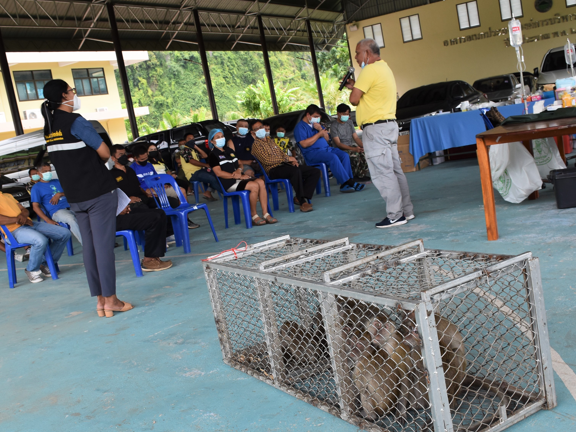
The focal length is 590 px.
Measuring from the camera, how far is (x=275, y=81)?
136 feet

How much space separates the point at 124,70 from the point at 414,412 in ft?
51.3

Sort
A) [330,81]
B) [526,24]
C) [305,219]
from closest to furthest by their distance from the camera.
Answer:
[305,219]
[526,24]
[330,81]

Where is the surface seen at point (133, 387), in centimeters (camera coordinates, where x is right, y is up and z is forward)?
(-76, -84, 288)

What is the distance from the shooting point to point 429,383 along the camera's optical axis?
1.80m

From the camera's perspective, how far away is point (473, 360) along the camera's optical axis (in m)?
2.35

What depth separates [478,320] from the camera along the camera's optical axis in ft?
9.64

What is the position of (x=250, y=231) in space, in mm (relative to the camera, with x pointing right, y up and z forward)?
(-429, -180, 6695)

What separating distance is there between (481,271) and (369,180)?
7432mm

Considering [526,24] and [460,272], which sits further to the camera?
[526,24]

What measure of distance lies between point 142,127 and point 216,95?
907 cm

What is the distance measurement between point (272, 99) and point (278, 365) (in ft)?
65.7

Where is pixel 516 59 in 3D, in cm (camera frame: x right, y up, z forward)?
(829, 567, 2180)

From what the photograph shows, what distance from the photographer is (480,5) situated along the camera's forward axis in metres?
21.1

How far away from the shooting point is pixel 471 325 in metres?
2.85

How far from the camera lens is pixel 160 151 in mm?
13200

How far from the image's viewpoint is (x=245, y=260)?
2818mm

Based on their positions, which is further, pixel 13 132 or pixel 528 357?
pixel 13 132

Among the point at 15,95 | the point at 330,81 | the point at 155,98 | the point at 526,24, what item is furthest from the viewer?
the point at 155,98

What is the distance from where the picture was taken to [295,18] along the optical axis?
76.1ft

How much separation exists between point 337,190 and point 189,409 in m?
6.56

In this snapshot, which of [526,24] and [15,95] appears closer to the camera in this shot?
[15,95]

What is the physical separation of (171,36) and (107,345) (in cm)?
1790
